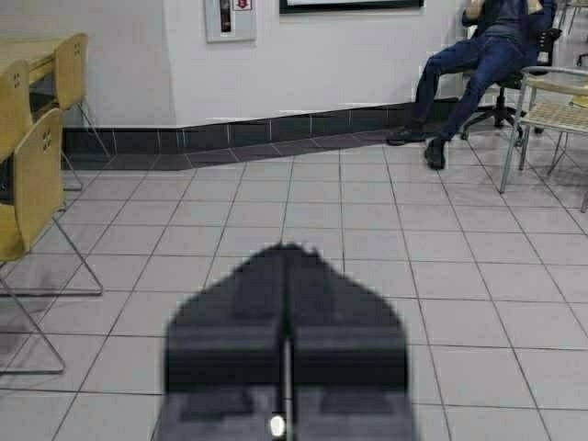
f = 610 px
[request] The surface at 190,285 vs the surface at 312,152, which is nearer the lens?
[reply] surface at 190,285
[request] Give me the depth of the surface at 422,212. In meters, please.
[reply] 2.82
[request] distance from camera to the surface at 167,164, in meters?
[reply] 3.35
[request] So how far away from us is the surface at 90,345 in this picture, in meters?
[reply] 2.05
[request] The surface at 265,53 is how far from the camera, in meters?
[reply] 3.33
[request] So is the surface at 22,197 further from the camera than 4 metres, would you say?
[reply] No
